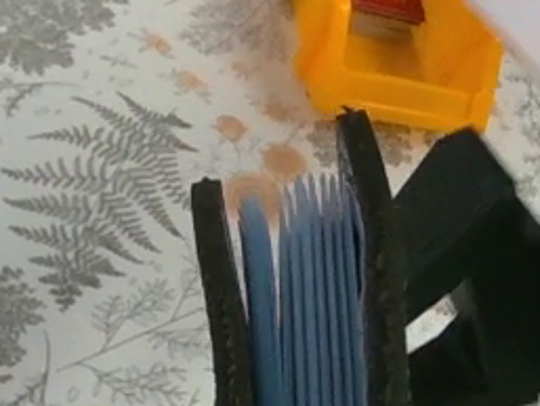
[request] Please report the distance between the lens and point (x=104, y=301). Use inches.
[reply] ~17.8 in
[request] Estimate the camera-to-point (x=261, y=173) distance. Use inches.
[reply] ~21.5 in
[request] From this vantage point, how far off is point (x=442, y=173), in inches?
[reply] ~6.6 in
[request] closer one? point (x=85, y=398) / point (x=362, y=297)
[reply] Point (x=362, y=297)
